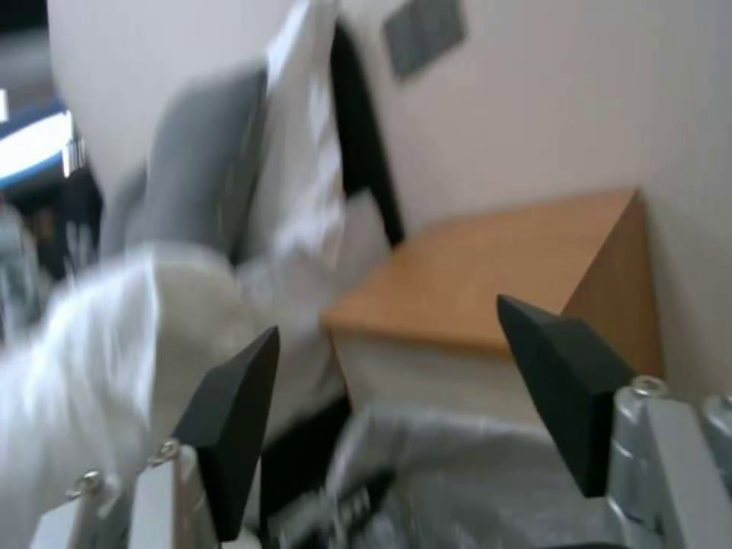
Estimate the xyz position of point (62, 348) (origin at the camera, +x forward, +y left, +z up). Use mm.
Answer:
(439, 365, -65)

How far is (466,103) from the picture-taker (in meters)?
0.673

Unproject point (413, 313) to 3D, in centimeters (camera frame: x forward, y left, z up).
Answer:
(49.5, -6.3, -3.7)

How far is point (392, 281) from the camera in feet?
2.059

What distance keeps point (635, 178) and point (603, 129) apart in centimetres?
6.9

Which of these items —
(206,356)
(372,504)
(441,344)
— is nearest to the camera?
(372,504)

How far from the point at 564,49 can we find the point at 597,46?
44mm

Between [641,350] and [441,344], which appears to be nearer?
[441,344]

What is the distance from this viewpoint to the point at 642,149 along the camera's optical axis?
19.99 inches

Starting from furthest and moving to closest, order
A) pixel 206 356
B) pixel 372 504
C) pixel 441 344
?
1. pixel 206 356
2. pixel 441 344
3. pixel 372 504

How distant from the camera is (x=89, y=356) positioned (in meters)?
0.441

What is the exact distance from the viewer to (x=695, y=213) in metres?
0.490

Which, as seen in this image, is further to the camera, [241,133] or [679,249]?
[241,133]

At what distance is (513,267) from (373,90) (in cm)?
48.4

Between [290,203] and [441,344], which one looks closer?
[441,344]

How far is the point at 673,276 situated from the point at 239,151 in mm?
740

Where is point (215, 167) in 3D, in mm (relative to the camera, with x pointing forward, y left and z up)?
(698, 285, 155)

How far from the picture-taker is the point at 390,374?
1.795 ft

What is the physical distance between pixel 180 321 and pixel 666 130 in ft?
2.156

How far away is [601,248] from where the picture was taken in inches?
16.79

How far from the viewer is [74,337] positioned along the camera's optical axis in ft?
1.447

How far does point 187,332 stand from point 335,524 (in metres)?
0.272

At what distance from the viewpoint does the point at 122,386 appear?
447 mm
